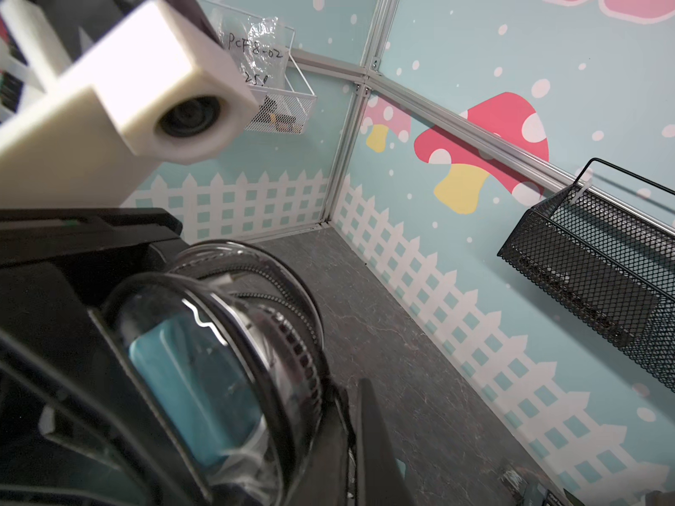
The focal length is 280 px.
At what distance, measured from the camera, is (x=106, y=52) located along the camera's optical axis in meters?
0.065

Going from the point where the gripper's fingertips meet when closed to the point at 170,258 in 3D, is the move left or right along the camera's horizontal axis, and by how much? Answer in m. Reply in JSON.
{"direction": "left", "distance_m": 0.068}

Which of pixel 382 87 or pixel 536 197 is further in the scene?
pixel 382 87

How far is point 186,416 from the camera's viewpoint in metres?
0.078

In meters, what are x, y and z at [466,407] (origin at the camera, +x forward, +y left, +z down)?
(0.587, -0.269, 0.299)

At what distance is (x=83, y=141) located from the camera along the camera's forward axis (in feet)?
0.258

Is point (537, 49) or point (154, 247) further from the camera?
point (537, 49)

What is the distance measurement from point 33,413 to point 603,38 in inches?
26.49

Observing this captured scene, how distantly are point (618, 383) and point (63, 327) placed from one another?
2.255ft

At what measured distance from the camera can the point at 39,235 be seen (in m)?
0.087

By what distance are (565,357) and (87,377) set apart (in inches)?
26.47

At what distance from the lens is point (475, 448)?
0.531m

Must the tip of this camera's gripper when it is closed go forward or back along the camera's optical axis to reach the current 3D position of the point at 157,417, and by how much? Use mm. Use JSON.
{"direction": "back", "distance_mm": 19}

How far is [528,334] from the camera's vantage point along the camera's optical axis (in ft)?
1.826

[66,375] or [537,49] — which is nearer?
[66,375]

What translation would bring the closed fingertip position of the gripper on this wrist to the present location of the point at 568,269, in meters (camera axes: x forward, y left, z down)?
(0.246, -0.285, -0.029)

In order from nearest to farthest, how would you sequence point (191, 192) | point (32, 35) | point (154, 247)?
point (32, 35) → point (154, 247) → point (191, 192)

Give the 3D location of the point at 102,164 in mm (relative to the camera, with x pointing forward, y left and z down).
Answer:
(91, 74, -26)

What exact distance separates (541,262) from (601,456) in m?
0.407

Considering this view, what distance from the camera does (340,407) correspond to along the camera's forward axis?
0.082 meters

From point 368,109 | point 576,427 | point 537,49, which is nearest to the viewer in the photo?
point 537,49

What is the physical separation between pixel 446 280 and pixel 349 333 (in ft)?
0.865

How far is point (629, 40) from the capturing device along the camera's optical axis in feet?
1.247

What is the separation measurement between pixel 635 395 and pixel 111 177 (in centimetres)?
70.0

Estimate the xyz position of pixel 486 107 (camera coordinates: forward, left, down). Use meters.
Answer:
(0.541, -0.294, -0.267)

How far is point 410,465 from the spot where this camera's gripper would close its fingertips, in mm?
494

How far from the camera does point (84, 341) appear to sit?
0.251 feet
